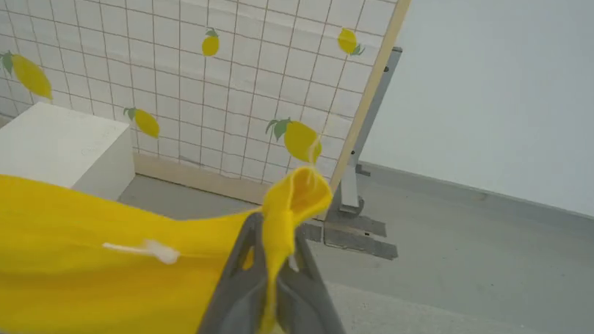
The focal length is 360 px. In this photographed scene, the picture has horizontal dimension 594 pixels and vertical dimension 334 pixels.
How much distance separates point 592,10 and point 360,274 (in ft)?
2.184

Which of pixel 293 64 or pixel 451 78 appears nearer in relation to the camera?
pixel 293 64

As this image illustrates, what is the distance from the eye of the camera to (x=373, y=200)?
3.226ft

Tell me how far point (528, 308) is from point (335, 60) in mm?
682

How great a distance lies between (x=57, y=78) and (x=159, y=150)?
0.256m

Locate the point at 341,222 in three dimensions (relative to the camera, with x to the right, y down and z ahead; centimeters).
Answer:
(10.8, 13.4, 88.7)

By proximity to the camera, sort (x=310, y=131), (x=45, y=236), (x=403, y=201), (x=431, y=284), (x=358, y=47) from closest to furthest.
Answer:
(x=45, y=236)
(x=358, y=47)
(x=310, y=131)
(x=431, y=284)
(x=403, y=201)

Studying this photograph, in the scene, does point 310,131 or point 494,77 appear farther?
point 494,77

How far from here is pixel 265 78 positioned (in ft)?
2.235

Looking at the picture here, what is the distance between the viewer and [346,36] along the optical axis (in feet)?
2.050

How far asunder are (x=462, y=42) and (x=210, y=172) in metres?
0.593

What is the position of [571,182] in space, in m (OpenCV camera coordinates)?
(0.665, 0.039, 0.941)

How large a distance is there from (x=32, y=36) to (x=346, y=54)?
60.7cm

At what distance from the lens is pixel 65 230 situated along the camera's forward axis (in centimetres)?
13.9

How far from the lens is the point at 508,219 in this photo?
1.044m

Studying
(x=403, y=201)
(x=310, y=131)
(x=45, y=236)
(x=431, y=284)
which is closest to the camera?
(x=45, y=236)

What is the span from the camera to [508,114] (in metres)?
0.859

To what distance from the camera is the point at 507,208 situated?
3.359 feet

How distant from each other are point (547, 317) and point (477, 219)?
0.935 feet

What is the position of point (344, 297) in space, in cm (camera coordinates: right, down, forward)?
(4.1, 11.1, 30.8)

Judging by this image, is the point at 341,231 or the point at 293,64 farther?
the point at 341,231

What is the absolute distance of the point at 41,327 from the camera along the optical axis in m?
0.136

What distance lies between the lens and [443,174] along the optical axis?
0.969 meters
